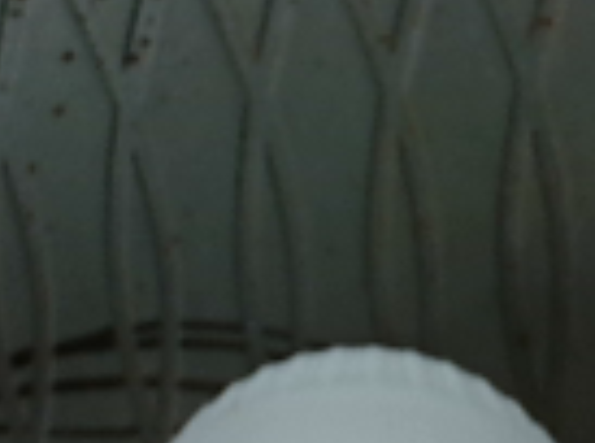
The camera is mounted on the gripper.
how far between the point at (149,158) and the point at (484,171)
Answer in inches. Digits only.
1.0
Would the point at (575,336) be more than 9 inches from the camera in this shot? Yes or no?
No.
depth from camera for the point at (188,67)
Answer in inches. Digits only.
3.9
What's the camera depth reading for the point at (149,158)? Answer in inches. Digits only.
3.9
